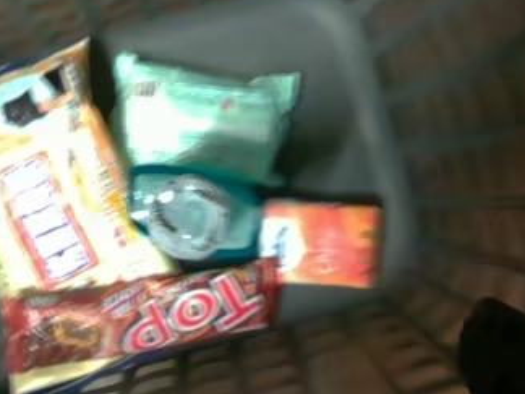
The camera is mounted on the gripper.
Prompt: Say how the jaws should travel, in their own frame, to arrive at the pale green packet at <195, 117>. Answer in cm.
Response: left: 0.8, down: 7.0, forward: 25.6

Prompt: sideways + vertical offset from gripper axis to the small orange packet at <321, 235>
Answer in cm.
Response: right: 7.5, down: 13.7

